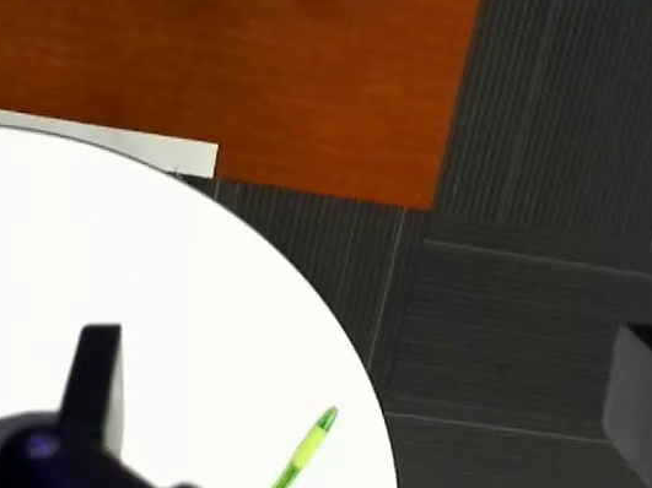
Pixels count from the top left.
Looking at this photo, what's the depth of the marker at (297, 461)? Answer: 2.1 feet.
What distance separates pixel (601, 253) from the camera? Answer: 5.3 feet.
Pixel (84, 109) is less than 8.3 feet from camera, true? Answer yes or no. Answer: Yes.
